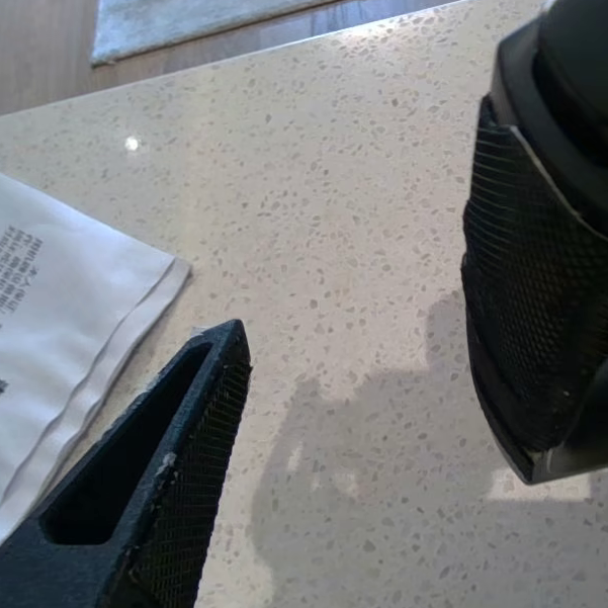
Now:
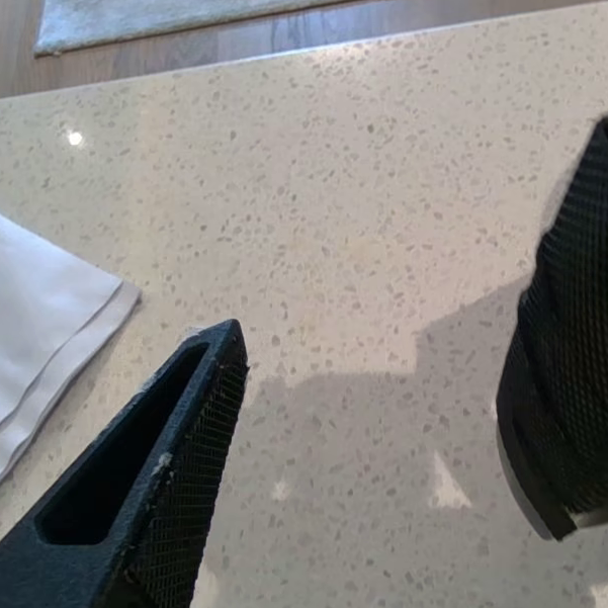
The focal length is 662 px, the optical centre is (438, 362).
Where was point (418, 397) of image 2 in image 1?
[445, 348]
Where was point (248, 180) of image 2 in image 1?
[283, 159]
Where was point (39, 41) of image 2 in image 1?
[95, 52]
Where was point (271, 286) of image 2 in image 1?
[308, 255]
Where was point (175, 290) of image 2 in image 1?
[222, 263]
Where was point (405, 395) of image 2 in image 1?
[433, 347]
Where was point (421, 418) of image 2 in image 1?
[449, 368]
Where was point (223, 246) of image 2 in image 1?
[263, 220]
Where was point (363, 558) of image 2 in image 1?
[399, 498]
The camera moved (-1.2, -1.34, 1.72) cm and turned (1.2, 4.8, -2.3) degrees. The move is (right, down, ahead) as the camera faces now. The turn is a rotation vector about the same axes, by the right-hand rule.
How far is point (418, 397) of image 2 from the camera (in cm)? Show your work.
Same point in image 1: (445, 348)
Lens distortion: small
With the camera's turn undone = (445, 348) rotated by (-1.2, -4.8, 2.3) degrees = (390, 361)
Disparity in y = 361 - 397 = -36 px
Pixels from centre = 361 - 362 = -1 px
Depth = (focal length * move down - pixels from centre * move ahead) / disparity = (662 * (-1.34) - (-1) * 1.72) / (-36) = (-887.08 - (-1.72)) / (-36) = -885.36 / (-36) = 24.6 cm
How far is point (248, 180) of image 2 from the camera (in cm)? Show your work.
Same point in image 1: (283, 159)
Lens distortion: small
With the camera's turn undone = (283, 159) rotated by (-1.2, -4.8, 2.3) degrees = (233, 162)
Disparity in y = 162 - 180 = -18 px
Pixels from centre = 162 - 362 = -200 px
Depth = (focal length * move down - pixels from centre * move ahead) / disparity = (662 * (-1.34) - (-200) * 1.72) / (-18) = (-887.08 - (-344)) / (-18) = -543.08 / (-18) = 30.2 cm
